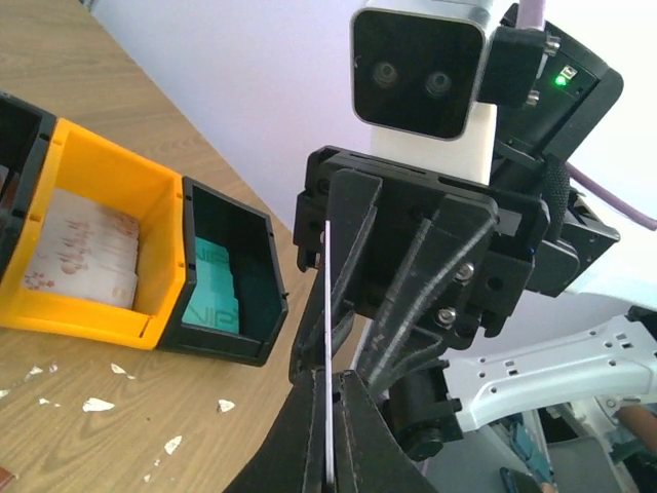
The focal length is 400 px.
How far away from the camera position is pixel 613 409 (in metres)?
1.178

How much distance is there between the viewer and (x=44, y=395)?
0.962 feet

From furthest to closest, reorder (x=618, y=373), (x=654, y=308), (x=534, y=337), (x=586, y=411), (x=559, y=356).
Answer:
1. (x=586, y=411)
2. (x=534, y=337)
3. (x=559, y=356)
4. (x=618, y=373)
5. (x=654, y=308)

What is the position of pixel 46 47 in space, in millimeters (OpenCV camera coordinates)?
(-357, -259, 507)

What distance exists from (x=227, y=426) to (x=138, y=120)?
42.6 centimetres

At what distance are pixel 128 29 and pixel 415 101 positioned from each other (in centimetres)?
72.1

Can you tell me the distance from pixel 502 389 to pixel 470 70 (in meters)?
0.356

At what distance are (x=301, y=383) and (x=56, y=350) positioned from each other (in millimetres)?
317

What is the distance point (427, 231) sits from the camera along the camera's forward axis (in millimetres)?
133

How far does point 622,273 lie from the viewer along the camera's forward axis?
0.892ft

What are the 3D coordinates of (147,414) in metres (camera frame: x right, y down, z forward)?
(-0.152, 0.139, 0.339)

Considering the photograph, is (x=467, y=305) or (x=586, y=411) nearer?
(x=467, y=305)

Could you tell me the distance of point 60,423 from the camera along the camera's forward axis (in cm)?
29.0

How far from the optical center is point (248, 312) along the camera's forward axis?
1.499 ft

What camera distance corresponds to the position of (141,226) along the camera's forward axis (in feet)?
1.435

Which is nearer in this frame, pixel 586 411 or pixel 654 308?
pixel 654 308

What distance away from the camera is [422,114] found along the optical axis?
13.9 cm

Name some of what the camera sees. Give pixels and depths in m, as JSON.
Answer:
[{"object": "pale card", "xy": [82, 247], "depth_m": 0.373}, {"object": "teal card", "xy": [217, 297], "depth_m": 0.455}]
